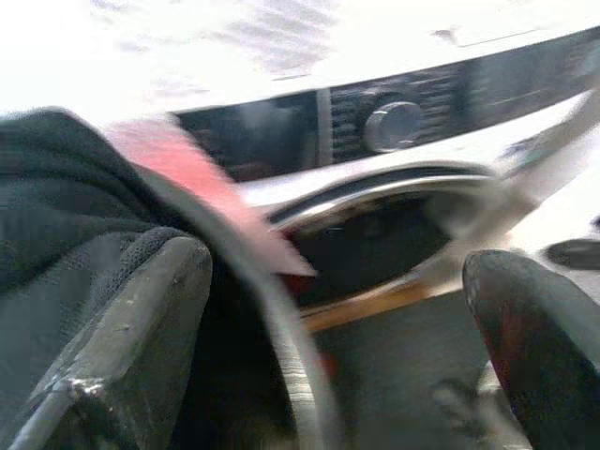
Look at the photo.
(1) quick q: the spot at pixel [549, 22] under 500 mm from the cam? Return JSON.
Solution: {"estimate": true}
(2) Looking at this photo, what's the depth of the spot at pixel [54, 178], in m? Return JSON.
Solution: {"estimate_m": 0.126}
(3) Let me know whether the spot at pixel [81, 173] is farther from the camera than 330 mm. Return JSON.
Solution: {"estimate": false}
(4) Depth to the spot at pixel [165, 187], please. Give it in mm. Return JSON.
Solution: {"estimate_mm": 168}
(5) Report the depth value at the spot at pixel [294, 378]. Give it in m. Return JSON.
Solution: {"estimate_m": 0.130}
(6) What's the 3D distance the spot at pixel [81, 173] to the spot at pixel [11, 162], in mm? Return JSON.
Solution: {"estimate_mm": 20}
